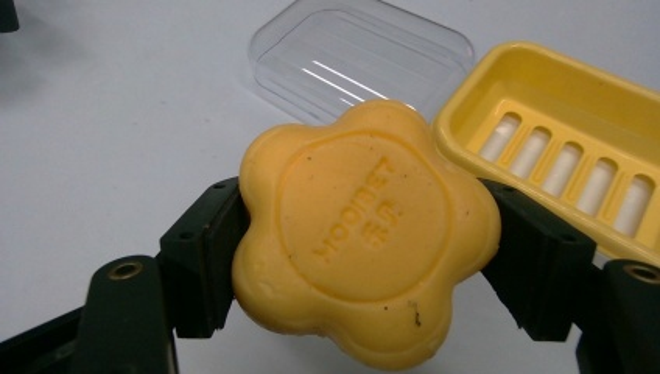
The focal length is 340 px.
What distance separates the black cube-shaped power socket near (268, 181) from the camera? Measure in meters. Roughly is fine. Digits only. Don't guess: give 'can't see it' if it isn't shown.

can't see it

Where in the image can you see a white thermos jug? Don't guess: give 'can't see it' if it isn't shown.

can't see it

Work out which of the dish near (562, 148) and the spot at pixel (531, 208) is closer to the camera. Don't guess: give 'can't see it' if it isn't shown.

spot at pixel (531, 208)

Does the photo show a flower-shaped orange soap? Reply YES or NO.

YES

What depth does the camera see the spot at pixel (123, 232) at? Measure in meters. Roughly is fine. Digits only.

0.18

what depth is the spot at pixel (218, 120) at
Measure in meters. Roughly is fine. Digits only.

0.21

